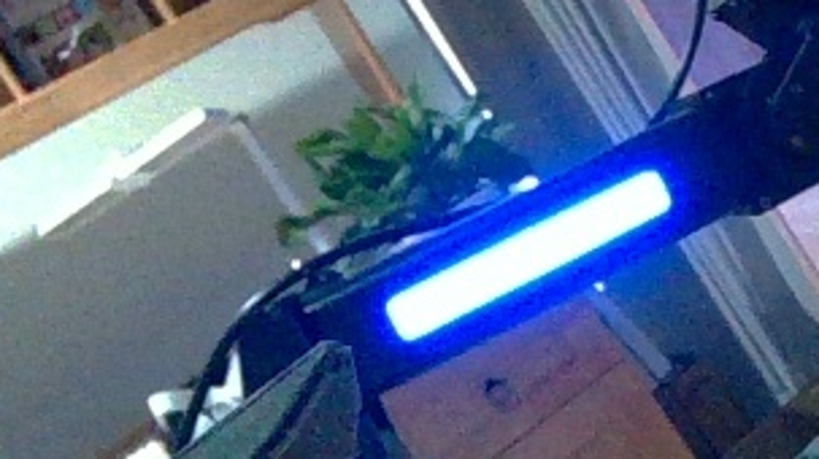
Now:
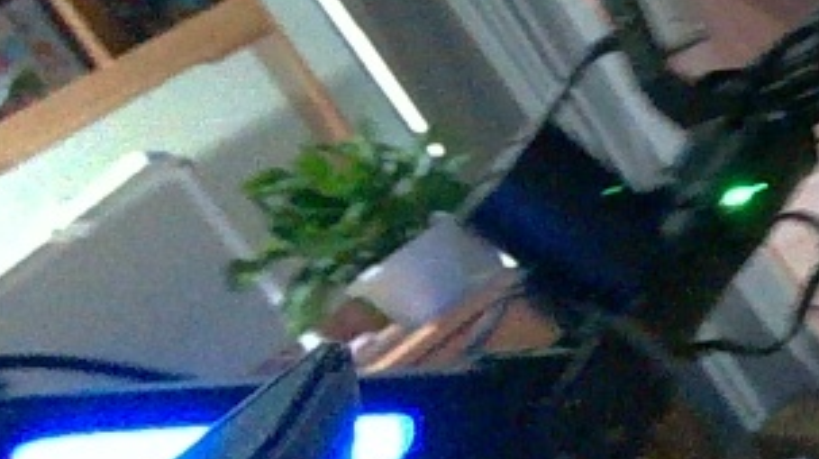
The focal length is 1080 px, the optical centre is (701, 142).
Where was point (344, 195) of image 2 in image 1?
[393, 158]
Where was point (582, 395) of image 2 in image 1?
moved
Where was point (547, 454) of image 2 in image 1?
moved
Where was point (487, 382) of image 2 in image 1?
moved
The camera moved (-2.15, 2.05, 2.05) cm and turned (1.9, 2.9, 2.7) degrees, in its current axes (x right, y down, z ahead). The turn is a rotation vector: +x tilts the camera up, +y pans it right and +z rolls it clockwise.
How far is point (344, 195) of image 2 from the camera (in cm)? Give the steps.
In image 1: (393, 158)
Lens distortion: small
Without the rotation = (393, 158) rotated by (-1.9, -2.9, -2.7) degrees = (335, 210)
Parallax in y = 210 - 195 = 15 px
Pixels from centre = 210 - 142 = 68 px
Depth = (focal length × move down - pixels from centre × move ahead) / parallax = (1080 × 2.05 - 68 × 2.05) / 15 = (2214 - 139.4) / 15 = 2074.6 / 15 = 138.3 cm
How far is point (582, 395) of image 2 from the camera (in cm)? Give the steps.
In image 1: it moved, so can't triangulate
Depth ≈ 41.3 cm
